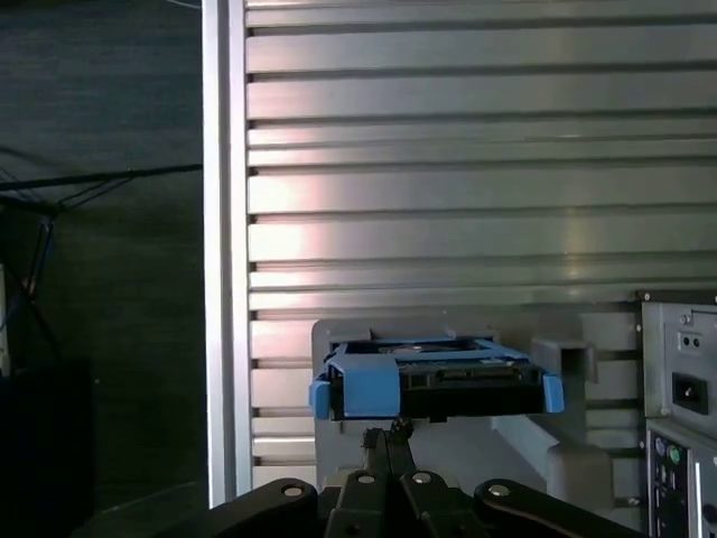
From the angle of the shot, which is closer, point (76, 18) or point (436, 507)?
point (436, 507)

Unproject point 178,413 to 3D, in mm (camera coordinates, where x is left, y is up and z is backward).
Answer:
(481, -371, -1176)

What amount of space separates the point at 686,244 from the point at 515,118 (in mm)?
175

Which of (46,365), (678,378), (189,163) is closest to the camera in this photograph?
(678,378)

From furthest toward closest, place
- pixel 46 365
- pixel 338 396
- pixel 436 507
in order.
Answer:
pixel 46 365
pixel 338 396
pixel 436 507

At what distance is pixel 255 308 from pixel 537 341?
22.7 cm

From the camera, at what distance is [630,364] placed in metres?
0.359

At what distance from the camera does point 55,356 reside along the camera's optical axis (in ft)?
3.827

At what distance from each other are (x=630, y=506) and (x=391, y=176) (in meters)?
0.330

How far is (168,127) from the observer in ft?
3.997

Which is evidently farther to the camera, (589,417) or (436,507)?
(589,417)

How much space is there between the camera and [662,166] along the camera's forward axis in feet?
1.194

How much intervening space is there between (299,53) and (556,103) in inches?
8.60

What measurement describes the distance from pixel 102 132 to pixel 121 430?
0.820 m

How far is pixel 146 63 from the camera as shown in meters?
1.230

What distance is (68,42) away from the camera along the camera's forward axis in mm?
1238

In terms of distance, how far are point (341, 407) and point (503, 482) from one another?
0.339 feet

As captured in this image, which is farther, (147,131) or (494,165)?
(147,131)

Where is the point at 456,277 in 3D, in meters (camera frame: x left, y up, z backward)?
(-0.080, -0.003, -0.364)

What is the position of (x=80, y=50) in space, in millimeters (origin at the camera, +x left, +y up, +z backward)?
(786, 630, -1236)

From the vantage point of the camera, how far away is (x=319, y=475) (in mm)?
348

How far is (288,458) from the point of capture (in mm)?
361

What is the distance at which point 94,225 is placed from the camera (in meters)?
1.204
